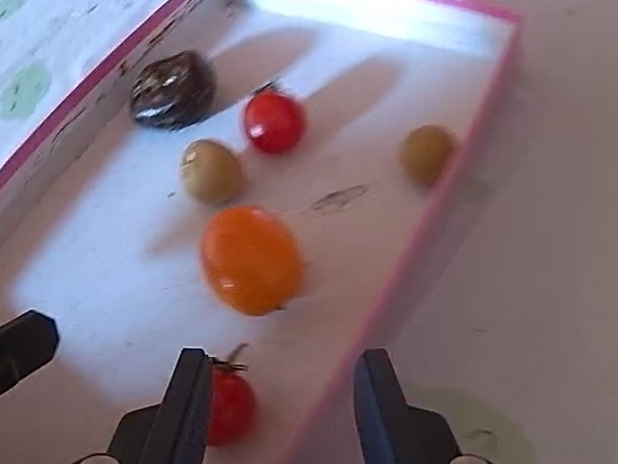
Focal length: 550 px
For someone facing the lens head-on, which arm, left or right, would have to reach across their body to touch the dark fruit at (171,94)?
left
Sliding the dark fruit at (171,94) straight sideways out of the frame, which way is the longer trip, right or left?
right
